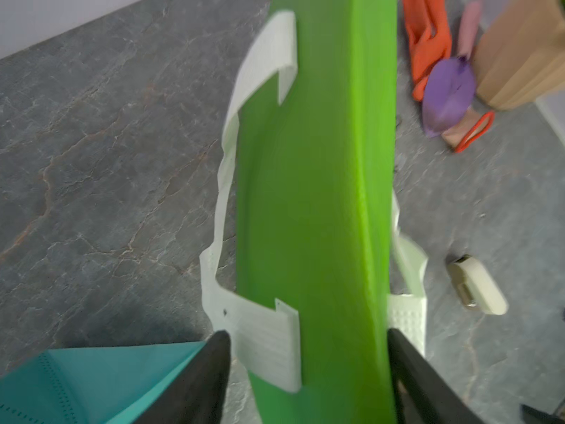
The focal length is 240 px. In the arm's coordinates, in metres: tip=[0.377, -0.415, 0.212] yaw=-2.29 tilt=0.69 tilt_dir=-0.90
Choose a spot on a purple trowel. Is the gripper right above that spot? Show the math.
Purple trowel: pixel (450, 87)
Spot straight below the gripper: (278, 289)
Error right in the picture ≈ 0.227 m
Error up in the picture ≈ 0.246 m
Picture right, in the arm's axes = (cos(yaw), sin(yaw)) = (cos(-2.29), sin(-2.29)) = (-0.659, -0.752)
Picture up, in the arm's axes = (-sin(yaw), cos(yaw)) = (0.752, -0.659)
Move = error right × picture right + error up × picture up = 0.227 × (-0.659, -0.752) + 0.246 × (0.752, -0.659) = (0.035, -0.333) m
Target = tip + move = (0.377, -0.415) + (0.035, -0.333) = (0.412, -0.748) m
Length of the move = √(0.035² + (-0.333)²) = 0.335 m
Lined up (within 0.02 m)? 0.335 ≥ 0.02, so no
